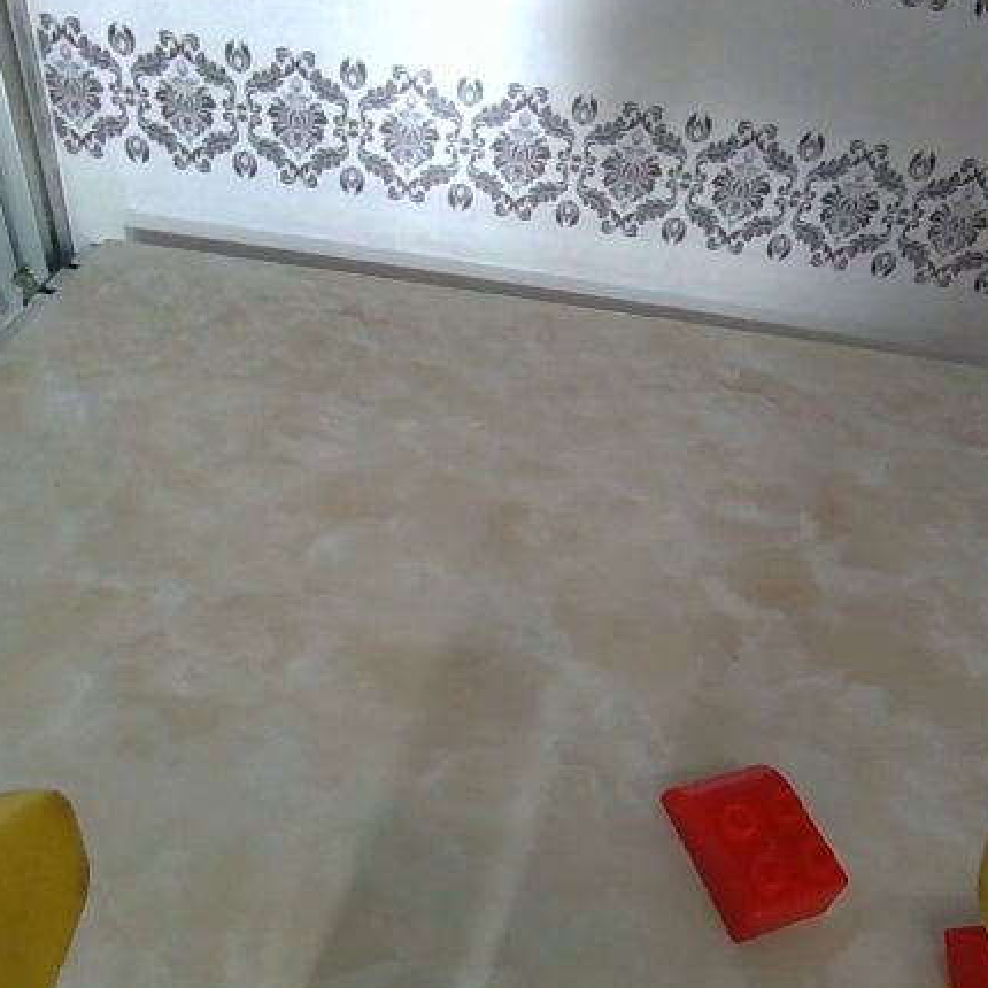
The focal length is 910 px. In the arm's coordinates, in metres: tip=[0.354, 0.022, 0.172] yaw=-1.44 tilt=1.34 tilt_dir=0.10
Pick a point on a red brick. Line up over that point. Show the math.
Red brick: at (754, 851)
Spot straight below the gripper: below the picture
Offset right in the picture: about 0.084 m
Offset up in the picture: about 0.084 m
Picture right, in the arm's axes = (cos(yaw), sin(yaw)) = (cos(-1.44), sin(-1.44)) = (0.130, -0.991)
Picture up, in the arm's axes = (-sin(yaw), cos(yaw)) = (0.991, 0.130)
Move = offset right * picture right + offset up * picture up = 0.084 * (0.130, -0.991) + 0.084 * (0.991, 0.130) = (0.094, -0.072) m
Target = tip + move = (0.354, 0.022) + (0.094, -0.072) = (0.448, -0.050) m
Distance to move = sqrt(0.094^2 + (-0.072)^2) = 0.118 m
Lined up before moving (within 0.02 m)? 0.118 >= 0.02, so no
